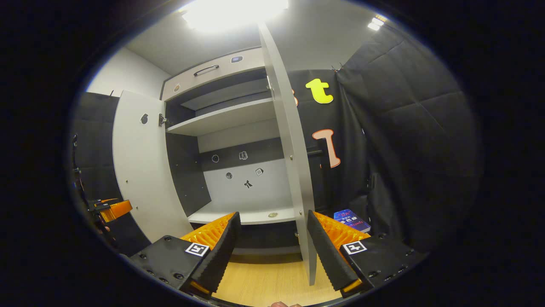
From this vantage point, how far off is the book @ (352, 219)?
555 mm

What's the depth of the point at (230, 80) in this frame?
417 mm

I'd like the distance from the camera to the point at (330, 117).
884 mm

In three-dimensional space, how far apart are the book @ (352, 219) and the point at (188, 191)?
814 mm

